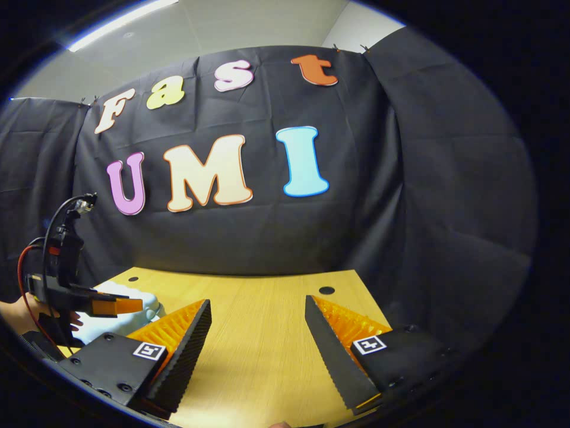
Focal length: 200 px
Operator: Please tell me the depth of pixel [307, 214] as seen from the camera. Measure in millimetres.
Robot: Somewhere near 729 millimetres.
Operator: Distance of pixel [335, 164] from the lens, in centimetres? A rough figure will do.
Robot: That's 72 centimetres.
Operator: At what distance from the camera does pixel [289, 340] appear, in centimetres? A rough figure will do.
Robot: The depth is 39 centimetres.
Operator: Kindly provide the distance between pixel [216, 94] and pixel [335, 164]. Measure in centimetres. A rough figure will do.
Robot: My estimate is 65 centimetres.
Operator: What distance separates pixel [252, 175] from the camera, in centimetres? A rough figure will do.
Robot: Roughly 71 centimetres.
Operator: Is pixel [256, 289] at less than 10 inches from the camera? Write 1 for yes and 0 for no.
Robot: 0
